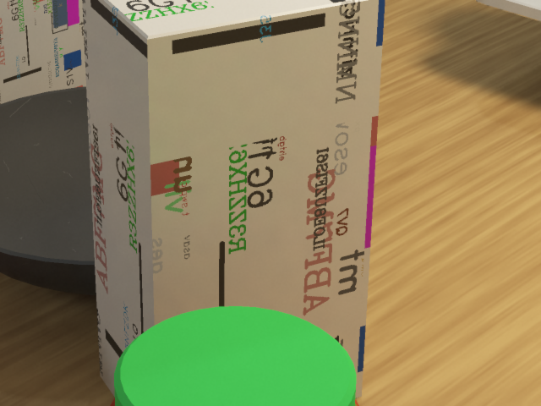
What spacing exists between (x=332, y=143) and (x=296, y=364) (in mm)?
110

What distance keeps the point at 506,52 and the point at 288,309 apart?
410 millimetres

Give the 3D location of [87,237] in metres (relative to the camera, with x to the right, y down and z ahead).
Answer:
(-0.088, 0.016, 0.703)

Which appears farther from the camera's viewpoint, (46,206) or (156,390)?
(46,206)

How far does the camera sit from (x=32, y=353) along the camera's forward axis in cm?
62.5

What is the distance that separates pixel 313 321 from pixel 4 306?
0.530ft

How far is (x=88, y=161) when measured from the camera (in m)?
0.75

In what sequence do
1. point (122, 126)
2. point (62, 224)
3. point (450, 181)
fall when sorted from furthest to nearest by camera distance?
point (450, 181)
point (62, 224)
point (122, 126)

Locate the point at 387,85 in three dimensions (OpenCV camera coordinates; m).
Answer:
(0.070, -0.071, 0.873)

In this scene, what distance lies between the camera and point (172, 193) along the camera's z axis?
51.1 centimetres

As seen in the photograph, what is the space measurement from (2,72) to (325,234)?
30.8 cm

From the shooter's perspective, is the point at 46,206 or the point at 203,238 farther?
the point at 46,206

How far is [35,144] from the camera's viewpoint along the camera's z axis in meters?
0.75

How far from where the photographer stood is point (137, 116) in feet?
1.65

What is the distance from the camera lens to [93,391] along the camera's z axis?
1.975 ft

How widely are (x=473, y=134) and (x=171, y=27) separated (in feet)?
1.19

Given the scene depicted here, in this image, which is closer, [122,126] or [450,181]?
[122,126]

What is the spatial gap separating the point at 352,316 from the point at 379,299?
0.297 feet

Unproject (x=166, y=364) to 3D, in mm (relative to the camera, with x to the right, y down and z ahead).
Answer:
(-32, 50, 451)

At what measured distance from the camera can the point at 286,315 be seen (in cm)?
47.7

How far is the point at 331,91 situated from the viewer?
0.52 meters

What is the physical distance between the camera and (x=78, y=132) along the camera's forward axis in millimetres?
757

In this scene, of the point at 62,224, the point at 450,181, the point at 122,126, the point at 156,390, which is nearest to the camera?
the point at 156,390
